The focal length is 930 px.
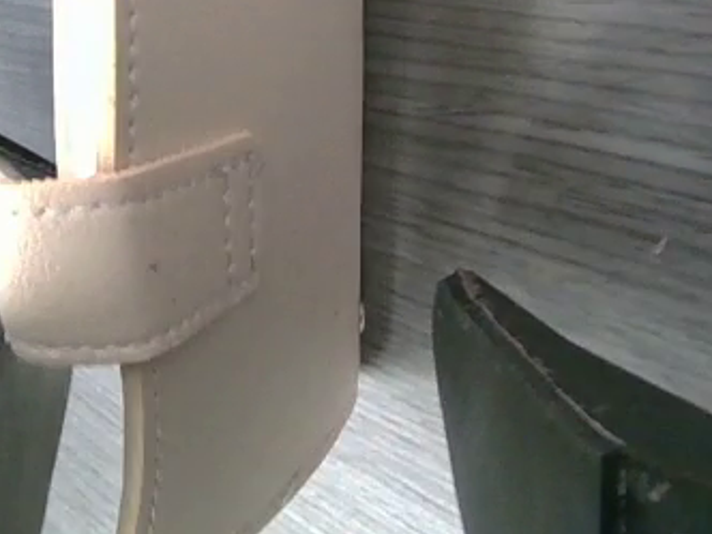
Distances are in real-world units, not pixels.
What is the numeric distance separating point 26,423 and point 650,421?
7.6cm

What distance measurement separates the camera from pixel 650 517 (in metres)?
0.071

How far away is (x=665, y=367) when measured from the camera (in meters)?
0.147

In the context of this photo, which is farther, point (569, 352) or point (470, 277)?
point (470, 277)

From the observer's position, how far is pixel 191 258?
0.119 m

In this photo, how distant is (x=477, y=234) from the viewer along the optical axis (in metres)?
0.164

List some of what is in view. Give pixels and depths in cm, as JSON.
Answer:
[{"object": "raised outer cover", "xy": [234, 7], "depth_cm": 12.5}, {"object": "strap", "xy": [106, 254], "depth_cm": 10.8}]

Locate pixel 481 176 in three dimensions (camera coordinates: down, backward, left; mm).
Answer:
(-16, -161, -21)

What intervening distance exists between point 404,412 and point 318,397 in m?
0.020

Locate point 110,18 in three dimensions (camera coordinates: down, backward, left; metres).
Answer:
(-0.029, -0.104, 0.029)

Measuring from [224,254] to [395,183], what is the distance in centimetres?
5.5

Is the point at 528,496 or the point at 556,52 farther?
the point at 556,52

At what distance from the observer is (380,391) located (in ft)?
0.626

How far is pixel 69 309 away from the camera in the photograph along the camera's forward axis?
0.109 meters

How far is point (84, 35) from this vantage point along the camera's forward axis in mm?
106

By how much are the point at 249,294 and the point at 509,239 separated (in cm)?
4.7

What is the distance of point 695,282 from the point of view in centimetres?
14.0

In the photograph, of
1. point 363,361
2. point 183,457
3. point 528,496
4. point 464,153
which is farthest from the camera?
point 363,361
